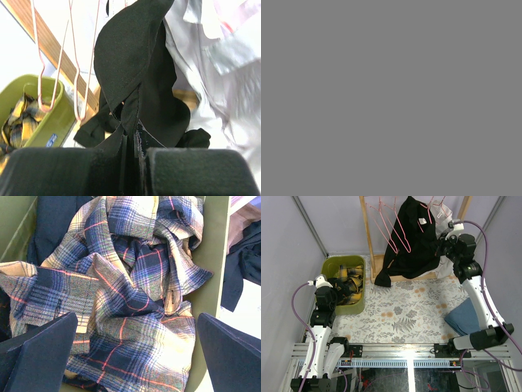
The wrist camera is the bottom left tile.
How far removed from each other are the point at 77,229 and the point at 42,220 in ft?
0.148

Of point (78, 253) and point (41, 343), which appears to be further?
point (78, 253)

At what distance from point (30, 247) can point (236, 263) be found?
1.297ft

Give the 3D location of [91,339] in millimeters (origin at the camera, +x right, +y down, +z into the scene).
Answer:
(-43, 50, 222)

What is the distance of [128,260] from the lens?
240 mm

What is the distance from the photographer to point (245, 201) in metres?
0.333

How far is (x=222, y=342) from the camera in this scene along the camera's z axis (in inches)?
4.09

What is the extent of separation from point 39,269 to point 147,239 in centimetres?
11.7

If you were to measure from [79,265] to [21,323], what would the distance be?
0.078 metres

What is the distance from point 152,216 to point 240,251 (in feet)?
0.989

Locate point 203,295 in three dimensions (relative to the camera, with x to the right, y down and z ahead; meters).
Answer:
(0.096, 0.002, 0.258)

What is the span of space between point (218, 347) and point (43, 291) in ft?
0.445

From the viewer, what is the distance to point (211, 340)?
0.121 meters

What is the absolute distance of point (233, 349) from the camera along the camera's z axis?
9.2cm

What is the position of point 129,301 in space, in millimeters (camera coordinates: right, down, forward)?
(-1, 8, 219)

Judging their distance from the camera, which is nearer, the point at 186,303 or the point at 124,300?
the point at 124,300

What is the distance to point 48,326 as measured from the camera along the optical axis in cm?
11.5

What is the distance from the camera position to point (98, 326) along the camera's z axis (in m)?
0.217

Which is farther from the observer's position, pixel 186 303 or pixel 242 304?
pixel 242 304

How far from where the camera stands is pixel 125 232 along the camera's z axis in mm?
225

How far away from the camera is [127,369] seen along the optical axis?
190mm

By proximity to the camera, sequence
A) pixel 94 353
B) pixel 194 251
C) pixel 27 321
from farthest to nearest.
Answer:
1. pixel 194 251
2. pixel 94 353
3. pixel 27 321

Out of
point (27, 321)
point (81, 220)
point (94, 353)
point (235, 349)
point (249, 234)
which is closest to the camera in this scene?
point (235, 349)
